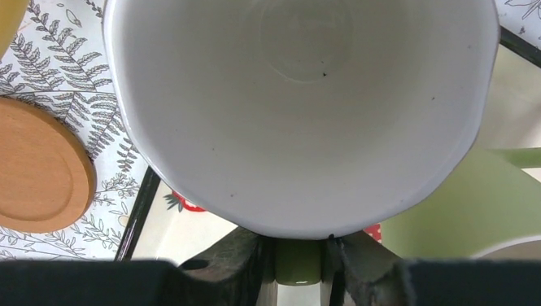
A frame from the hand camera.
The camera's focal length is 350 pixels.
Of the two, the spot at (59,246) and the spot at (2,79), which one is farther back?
The spot at (59,246).

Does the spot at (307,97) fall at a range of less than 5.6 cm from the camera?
No.

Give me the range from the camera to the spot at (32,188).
About 23.0 cm.

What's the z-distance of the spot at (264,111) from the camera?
About 10.6 cm.

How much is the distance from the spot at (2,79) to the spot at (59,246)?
About 11.6 cm.

